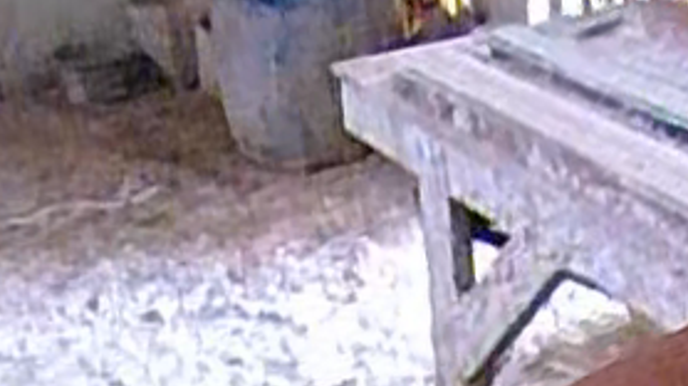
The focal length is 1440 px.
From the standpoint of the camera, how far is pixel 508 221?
69.03 inches

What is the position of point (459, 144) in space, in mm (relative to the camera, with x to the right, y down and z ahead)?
(143, -60, 1787)

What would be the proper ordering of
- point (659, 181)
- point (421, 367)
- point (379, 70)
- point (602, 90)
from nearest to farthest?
point (659, 181)
point (602, 90)
point (379, 70)
point (421, 367)

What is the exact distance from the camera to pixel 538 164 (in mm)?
1624

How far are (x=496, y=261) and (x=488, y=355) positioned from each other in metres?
0.15

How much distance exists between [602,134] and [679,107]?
165mm

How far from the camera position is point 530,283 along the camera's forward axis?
1781 millimetres

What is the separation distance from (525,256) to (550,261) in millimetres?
95

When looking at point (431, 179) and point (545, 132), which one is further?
point (431, 179)

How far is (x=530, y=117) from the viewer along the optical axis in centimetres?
168.2

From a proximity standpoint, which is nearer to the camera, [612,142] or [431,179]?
[612,142]

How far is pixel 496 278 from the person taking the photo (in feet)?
6.05

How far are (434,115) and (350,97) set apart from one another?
0.25 metres

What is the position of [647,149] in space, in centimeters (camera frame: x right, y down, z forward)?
(33.7, -4.8, 158.2)

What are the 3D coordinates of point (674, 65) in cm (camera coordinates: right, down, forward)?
(44.2, -17.0, 189.7)

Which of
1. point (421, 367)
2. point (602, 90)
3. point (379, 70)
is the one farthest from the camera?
point (421, 367)

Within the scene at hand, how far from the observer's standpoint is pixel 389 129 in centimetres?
202.0

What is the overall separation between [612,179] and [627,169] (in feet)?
0.07

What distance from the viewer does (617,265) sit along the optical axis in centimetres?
151.3

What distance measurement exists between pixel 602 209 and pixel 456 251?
0.31 meters

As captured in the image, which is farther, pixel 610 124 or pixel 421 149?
pixel 421 149

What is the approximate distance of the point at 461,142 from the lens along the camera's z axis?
178.5 centimetres

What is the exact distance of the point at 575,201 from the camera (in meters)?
1.60
